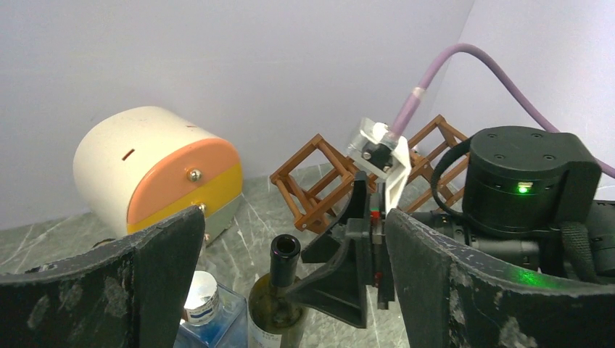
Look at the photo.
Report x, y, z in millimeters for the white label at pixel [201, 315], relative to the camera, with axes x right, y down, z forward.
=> -80, 107, 239
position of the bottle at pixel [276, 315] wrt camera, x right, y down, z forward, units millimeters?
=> -34, 157, 350
